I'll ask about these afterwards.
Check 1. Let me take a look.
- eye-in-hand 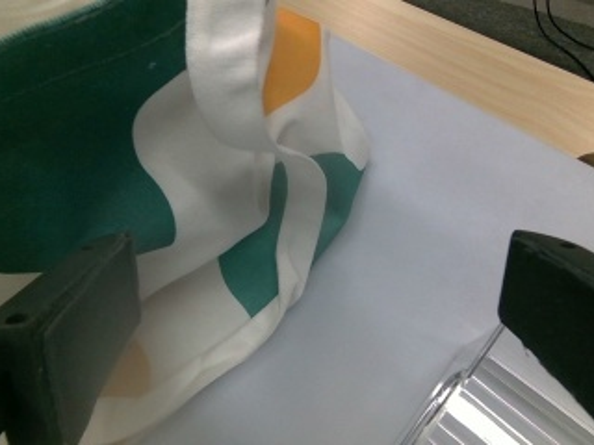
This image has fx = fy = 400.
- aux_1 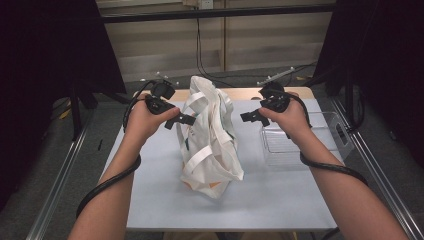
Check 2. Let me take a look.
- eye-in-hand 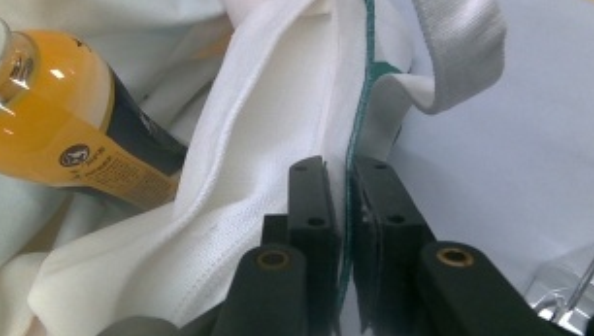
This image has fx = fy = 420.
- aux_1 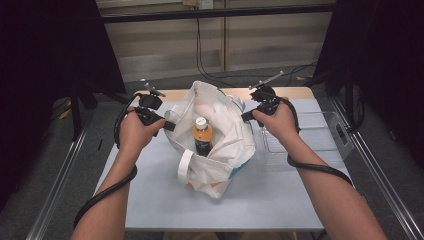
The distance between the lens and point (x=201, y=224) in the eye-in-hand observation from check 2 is 121 mm.
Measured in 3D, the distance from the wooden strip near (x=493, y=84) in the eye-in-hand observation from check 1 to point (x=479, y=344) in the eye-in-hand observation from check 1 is 234 mm.
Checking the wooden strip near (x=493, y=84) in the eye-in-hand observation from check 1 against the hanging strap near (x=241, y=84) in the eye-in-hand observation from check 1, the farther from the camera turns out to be the wooden strip.
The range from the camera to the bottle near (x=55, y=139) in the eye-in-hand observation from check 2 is 150 mm.
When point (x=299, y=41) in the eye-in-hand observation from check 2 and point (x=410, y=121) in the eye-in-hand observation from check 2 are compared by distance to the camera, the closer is point (x=299, y=41) in the eye-in-hand observation from check 2.
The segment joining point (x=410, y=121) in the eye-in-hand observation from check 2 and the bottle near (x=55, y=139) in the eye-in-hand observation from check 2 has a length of 191 mm.
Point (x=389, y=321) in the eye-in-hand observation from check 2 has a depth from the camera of 80 mm.
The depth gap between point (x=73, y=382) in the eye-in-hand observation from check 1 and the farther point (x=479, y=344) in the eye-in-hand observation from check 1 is 178 mm.
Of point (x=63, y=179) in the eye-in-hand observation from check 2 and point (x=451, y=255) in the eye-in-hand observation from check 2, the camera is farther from point (x=63, y=179) in the eye-in-hand observation from check 2.
